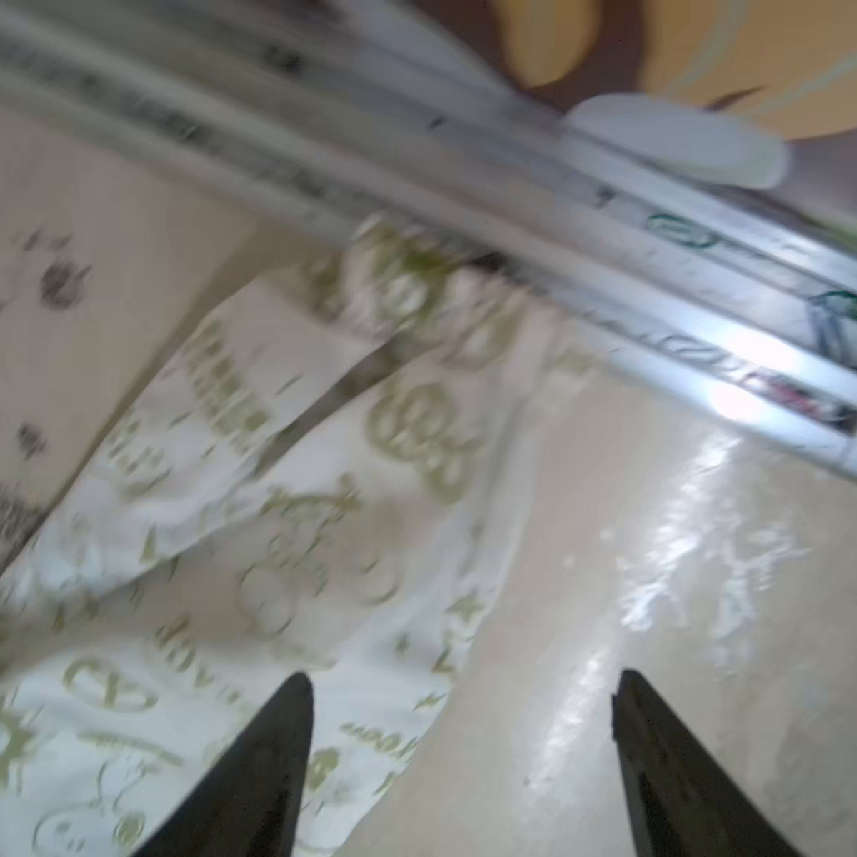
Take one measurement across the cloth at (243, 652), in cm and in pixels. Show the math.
True size ≈ 16.9 cm
Opposite edges: (68, 493), (390, 785)
Size in pixels = √((390 − 68)² + (785 − 493)²) = 435 px
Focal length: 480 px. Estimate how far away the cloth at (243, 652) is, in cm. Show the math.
Distance from the camera = focal length × true size ÷ size in pixels = 480 × 16.9 ÷ 435 = 18.6 cm
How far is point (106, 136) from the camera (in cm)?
16.8
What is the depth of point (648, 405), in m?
0.158
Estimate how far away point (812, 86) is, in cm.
10.5
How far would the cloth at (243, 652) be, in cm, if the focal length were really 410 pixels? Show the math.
Distance from the camera = focal length × true size ÷ size in pixels = 410 × 16.9 ÷ 435 = 15.9 cm
